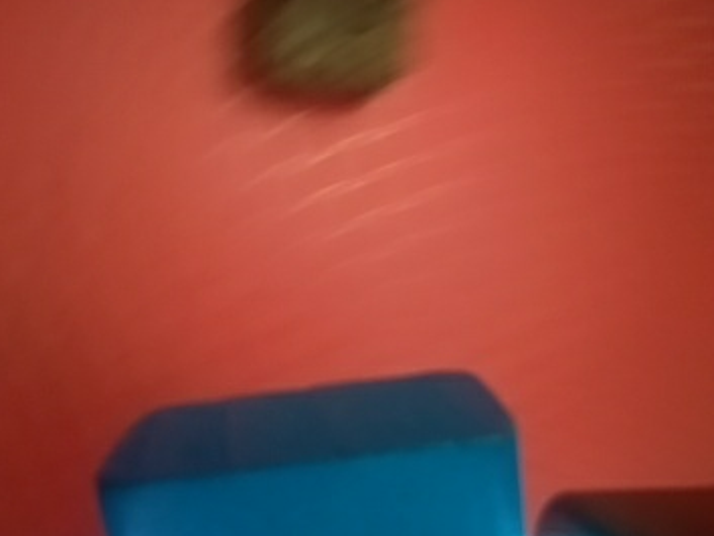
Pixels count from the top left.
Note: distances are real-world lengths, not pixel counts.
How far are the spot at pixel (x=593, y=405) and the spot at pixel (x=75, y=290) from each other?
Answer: 0.122 m
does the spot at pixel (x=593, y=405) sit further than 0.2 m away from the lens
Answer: no
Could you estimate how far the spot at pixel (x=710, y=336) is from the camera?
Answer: 0.169 m
